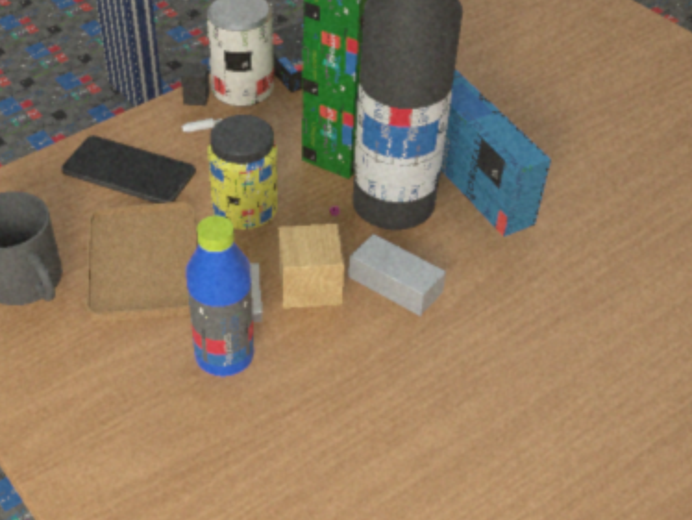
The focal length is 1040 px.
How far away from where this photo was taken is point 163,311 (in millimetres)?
996

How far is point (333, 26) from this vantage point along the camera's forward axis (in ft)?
3.37

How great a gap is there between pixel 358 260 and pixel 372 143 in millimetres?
114

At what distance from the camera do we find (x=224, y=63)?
46.96 inches

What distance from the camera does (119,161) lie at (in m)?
1.15

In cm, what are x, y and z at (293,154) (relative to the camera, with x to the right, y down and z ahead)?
(-6.0, -11.9, 117.8)

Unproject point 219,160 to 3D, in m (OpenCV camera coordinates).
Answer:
(-0.126, -0.099, 1.032)

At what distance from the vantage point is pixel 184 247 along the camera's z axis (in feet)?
3.49

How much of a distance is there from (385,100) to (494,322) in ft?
0.77

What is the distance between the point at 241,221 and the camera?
1.07 metres

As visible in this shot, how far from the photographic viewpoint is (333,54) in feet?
3.44

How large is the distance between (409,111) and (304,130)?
18.1cm

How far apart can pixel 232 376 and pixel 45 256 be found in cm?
22.0

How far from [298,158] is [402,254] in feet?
0.69

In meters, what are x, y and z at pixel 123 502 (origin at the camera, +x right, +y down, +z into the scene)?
(-0.187, 0.204, 0.853)

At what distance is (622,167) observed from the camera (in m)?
1.18

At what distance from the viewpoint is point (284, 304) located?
1.01 m
